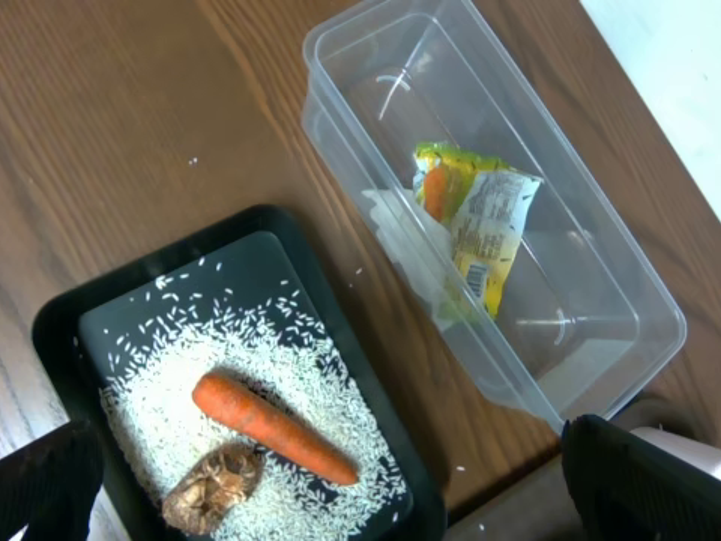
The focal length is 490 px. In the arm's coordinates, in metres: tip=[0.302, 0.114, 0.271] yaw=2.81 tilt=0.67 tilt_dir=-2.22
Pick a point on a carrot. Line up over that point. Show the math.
Carrot: at (226, 398)
Where the gripper would land: (239, 378)
Offset right in the image ~ -0.010 m
Offset up in the image ~ -0.013 m
Image right, in the arm's axes = (cos(yaw), sin(yaw)) = (cos(2.81), sin(2.81)) = (-0.946, 0.326)
Image up, in the arm's axes = (-sin(yaw), cos(yaw)) = (-0.326, -0.946)
Move = offset right * image right + offset up * image up = -0.010 * (-0.946, 0.326) + (-0.013) * (-0.326, -0.946) = (0.014, 0.009) m
Goal = tip + move = (0.302, 0.114) + (0.014, 0.009) = (0.316, 0.123) m
Distance to move = sqrt(0.014**2 + 0.009**2) = 0.017 m
Lined up already (within 0.02 m)? 0.017 < 0.02, so yes
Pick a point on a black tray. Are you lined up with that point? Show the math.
Black tray: at (65, 358)
Where the gripper would land: (239, 378)
Offset right in the image ~ -0.118 m
Offset up in the image ~ 0.012 m
Image right, in the arm's axes = (cos(yaw), sin(yaw)) = (cos(2.81), sin(2.81)) = (-0.946, 0.326)
Image up, in the arm's axes = (-sin(yaw), cos(yaw)) = (-0.326, -0.946)
Move = offset right * image right + offset up * image up = -0.118 * (-0.946, 0.326) + 0.012 * (-0.326, -0.946) = (0.108, -0.050) m
Goal = tip + move = (0.302, 0.114) + (0.108, -0.050) = (0.410, 0.064) m
Distance to move = sqrt(0.108**2 + (-0.050)**2) = 0.119 m
Lined up (within 0.02 m)? 0.119 >= 0.02, so no
